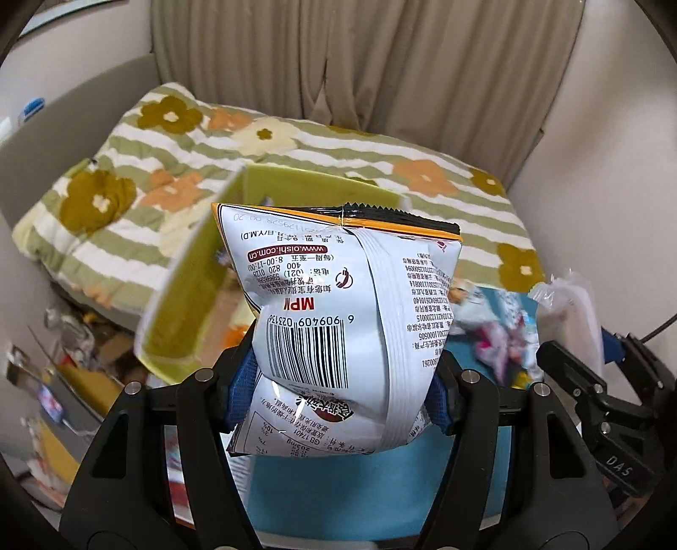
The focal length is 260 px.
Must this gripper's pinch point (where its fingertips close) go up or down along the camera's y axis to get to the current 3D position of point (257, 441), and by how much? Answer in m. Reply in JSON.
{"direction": "down", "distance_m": 0.034}

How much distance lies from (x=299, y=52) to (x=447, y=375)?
51.18 inches

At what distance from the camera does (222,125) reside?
39.43 inches

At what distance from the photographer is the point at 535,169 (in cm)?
105.4

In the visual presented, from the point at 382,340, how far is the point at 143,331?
0.231 metres

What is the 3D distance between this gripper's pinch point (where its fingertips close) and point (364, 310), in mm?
53

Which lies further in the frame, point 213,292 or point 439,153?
point 439,153

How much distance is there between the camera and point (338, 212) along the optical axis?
0.107 m

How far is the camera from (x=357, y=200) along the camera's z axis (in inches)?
15.85

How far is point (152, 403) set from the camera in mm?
61

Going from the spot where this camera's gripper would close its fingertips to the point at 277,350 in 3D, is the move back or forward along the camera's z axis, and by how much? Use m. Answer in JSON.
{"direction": "back", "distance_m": 0.045}

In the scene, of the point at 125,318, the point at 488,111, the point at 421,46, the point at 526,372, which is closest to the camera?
the point at 526,372

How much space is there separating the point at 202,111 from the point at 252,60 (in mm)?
351

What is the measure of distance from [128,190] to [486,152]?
1.682 meters

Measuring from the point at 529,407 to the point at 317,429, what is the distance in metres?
0.075

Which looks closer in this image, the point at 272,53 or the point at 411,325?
the point at 411,325

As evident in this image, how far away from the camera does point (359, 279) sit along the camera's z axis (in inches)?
3.33

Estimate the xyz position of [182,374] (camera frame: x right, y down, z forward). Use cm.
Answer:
(-17.5, 12.7, 23.4)

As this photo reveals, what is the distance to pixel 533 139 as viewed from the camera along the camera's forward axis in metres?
1.033

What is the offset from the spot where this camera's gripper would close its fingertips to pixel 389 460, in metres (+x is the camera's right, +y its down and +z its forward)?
(0.063, 0.210, 0.117)

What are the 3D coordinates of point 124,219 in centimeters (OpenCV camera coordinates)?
(-68.4, -13.4, 61.8)

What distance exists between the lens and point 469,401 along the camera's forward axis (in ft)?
0.210

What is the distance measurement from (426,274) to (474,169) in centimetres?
143.8

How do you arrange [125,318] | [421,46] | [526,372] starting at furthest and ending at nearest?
[421,46]
[125,318]
[526,372]

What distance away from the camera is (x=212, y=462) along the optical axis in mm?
43

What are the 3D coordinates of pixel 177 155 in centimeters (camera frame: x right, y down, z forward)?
(-62.4, -41.3, 81.7)

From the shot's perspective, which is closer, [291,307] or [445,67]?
[291,307]
